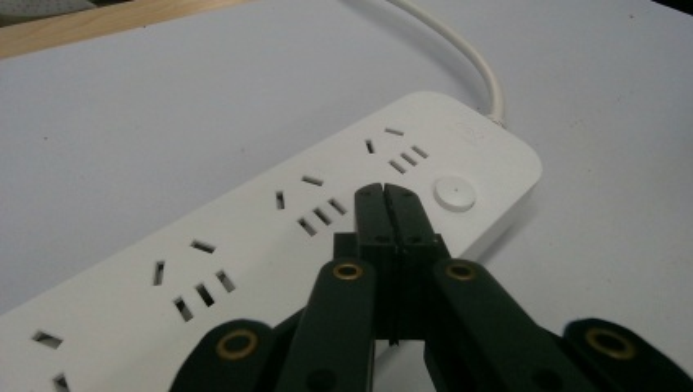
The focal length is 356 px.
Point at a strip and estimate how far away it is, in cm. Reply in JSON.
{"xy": [246, 245], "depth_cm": 10.7}
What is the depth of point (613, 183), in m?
0.175
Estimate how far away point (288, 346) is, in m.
0.065
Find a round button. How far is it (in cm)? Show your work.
Position in the image: (453, 193)
Edge pixels: (435, 194), (475, 194)
Size in the image = 475 - 435 = 40 px
Real size ≈ 1.4 cm
Depth = focal length × real size / size in the image = 356 × 1.4 / 40 = 12.5 cm
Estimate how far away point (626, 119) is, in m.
0.207
